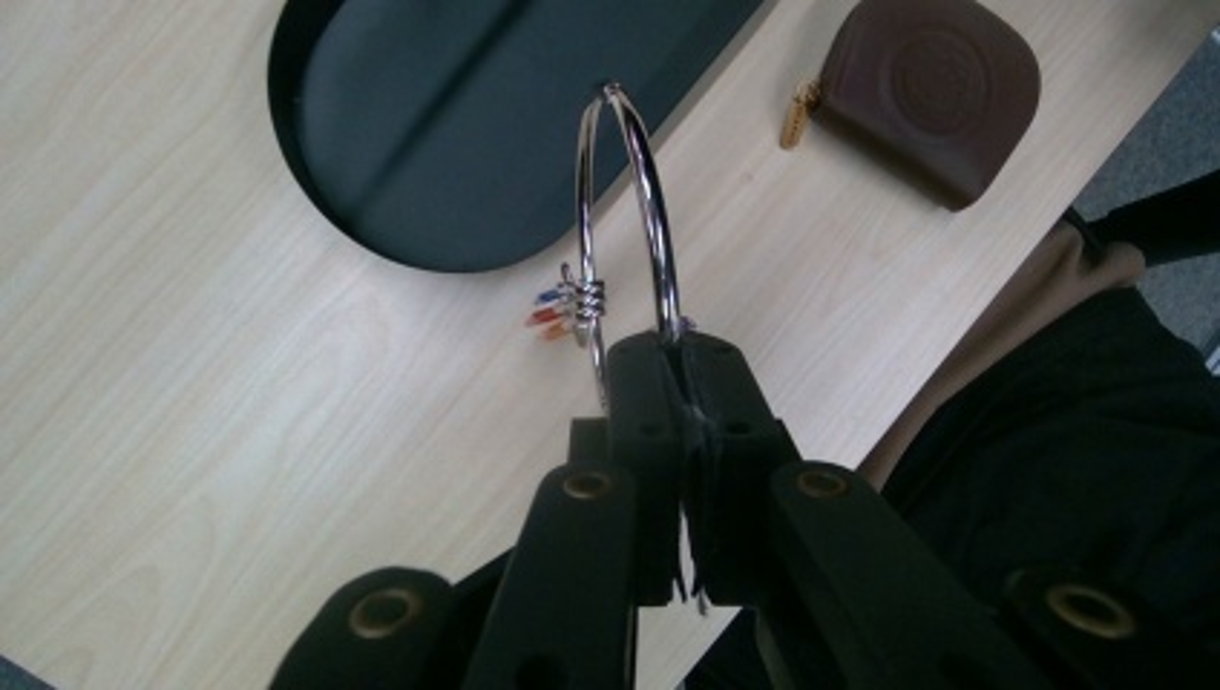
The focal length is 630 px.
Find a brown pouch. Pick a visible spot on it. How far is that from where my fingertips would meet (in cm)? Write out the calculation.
Where the fingertips would meet: at (663, 386), depth ≈ 11.4 cm
Brown pouch: at (930, 84), depth ≈ 30.0 cm
Ahead = object depth - fingertip depth = 30.0 - 11.4 = 18.6 cm
Right of the fingertips ≈ 14.5 cm
Down from the fingertips ≈ -13.4 cm
Distance = √(ahead² + right² + down²) = √(18.6² + 14.5² + (-13.4)²) = 27.1 cm
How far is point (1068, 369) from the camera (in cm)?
38.9
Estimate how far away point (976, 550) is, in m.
0.375
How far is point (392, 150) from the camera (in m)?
0.293
